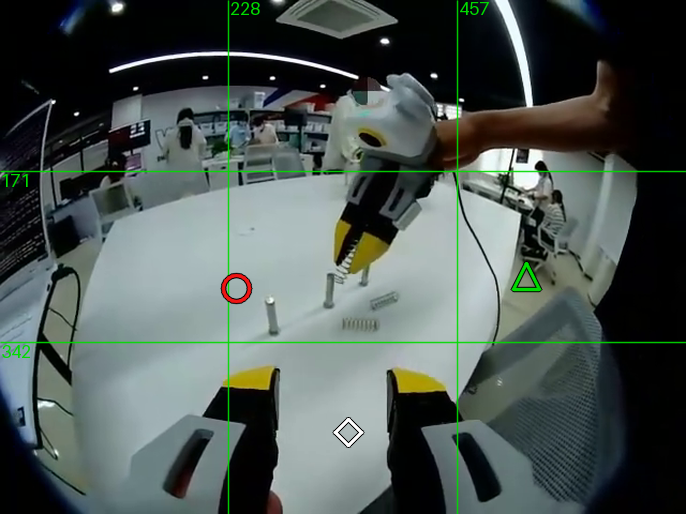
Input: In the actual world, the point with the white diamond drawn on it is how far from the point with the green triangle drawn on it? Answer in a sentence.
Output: It's about 3064mm.
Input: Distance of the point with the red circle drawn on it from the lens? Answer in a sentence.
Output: It's 365mm away.
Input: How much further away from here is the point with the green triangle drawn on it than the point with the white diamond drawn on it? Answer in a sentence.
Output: I'd say 1933mm.
